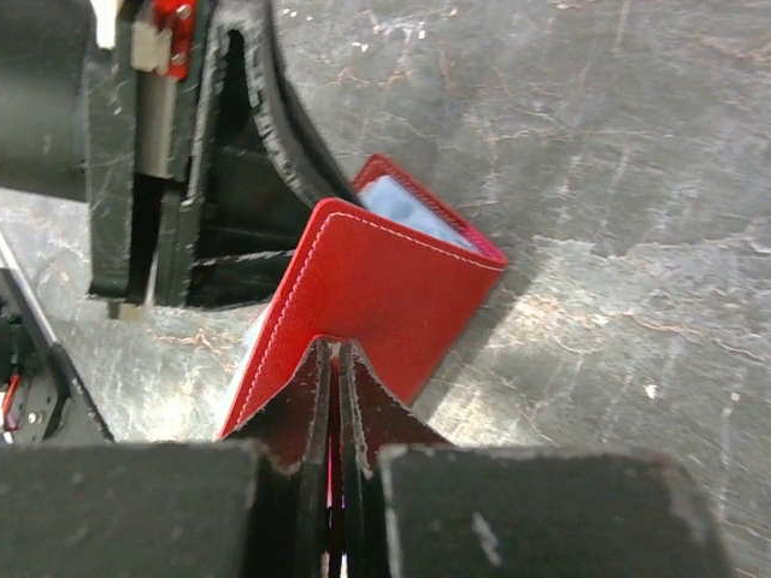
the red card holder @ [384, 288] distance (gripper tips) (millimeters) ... 24
